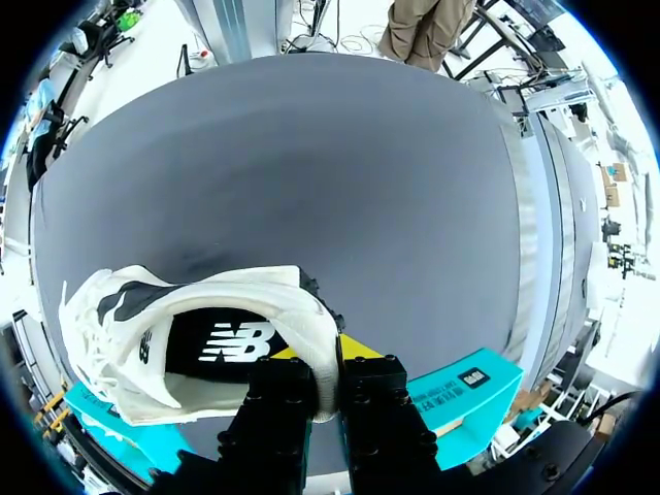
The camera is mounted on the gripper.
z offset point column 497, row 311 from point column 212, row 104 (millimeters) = 121
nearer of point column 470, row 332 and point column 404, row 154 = point column 404, row 154
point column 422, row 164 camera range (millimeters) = 332
